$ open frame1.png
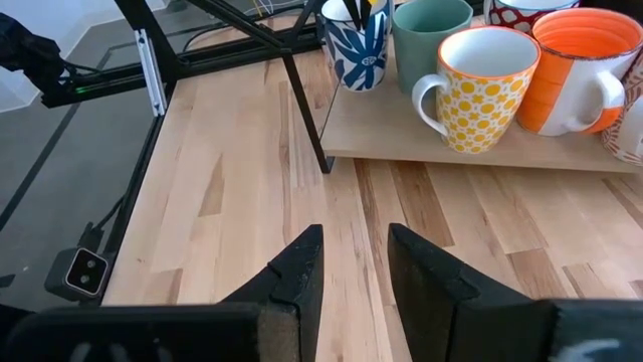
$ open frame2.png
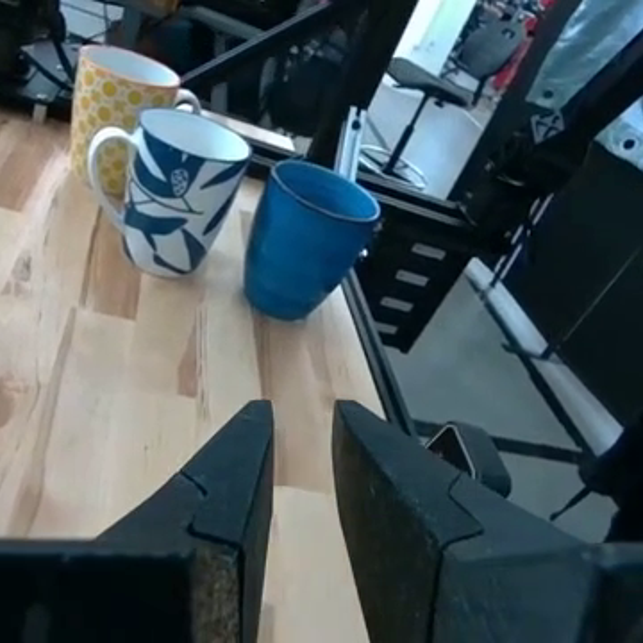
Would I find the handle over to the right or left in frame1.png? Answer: Right
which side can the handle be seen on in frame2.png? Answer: Left
